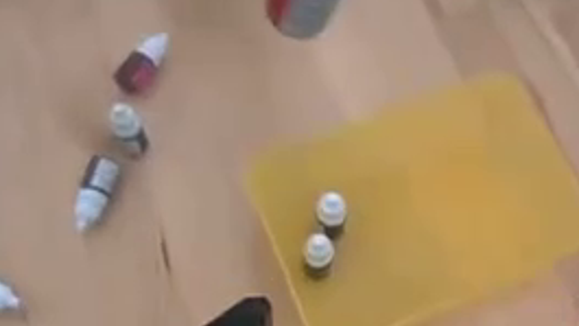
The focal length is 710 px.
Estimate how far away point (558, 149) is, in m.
0.515
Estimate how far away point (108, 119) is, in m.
0.481
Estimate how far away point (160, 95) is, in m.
0.494
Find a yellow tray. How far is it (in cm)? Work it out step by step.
Position in the image: (431, 215)
Edges: (278, 263), (562, 154)
Span in pixels = sqrt((562 - 278)^2 + (263 - 154)^2) = 304 px
Real span: about 21.8 cm
Depth = focal length * real span / span in pixels = 710 * 21.8 / 304 = 50.9 cm
